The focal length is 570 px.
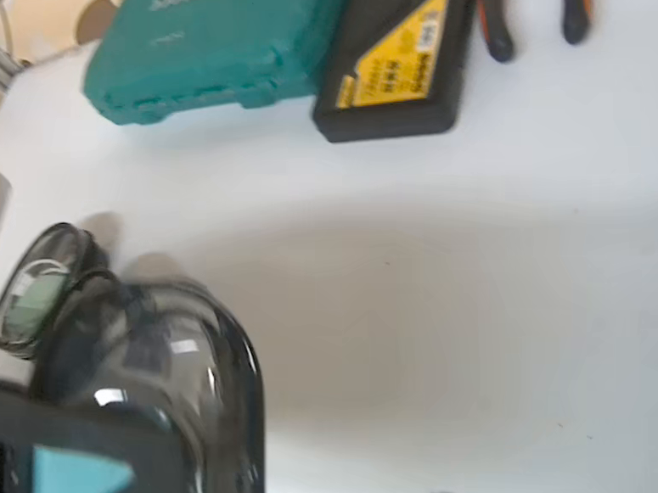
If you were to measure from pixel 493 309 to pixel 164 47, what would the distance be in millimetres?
307

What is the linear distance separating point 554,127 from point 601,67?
3.9cm

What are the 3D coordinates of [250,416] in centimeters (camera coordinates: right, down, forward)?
(-2.8, 5.3, 19.5)

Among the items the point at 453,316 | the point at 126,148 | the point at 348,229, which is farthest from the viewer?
the point at 126,148

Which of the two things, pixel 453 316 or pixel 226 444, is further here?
pixel 453 316

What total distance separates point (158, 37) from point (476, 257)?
30.2cm

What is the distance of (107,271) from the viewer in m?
0.408

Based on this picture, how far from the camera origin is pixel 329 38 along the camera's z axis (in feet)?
1.308

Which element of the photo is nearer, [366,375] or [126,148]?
[366,375]

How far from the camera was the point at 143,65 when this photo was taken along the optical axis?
1.430 feet

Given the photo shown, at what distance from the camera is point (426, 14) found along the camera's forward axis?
0.367 m

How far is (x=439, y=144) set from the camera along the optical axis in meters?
0.354

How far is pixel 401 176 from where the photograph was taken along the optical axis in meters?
0.355

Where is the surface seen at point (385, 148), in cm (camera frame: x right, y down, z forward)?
(3.3, -5.8, 36.9)

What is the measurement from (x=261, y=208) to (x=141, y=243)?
10.9 cm

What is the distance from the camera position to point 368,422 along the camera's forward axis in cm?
29.6

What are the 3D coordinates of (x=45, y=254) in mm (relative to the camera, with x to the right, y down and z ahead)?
(-226, 7, 422)

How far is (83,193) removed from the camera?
1.632ft

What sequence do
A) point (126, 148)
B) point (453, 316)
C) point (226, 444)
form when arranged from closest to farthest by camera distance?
1. point (226, 444)
2. point (453, 316)
3. point (126, 148)

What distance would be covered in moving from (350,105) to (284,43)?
0.205ft

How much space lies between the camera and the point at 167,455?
0.172 meters

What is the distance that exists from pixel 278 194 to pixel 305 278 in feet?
0.223

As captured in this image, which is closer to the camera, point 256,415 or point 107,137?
point 256,415
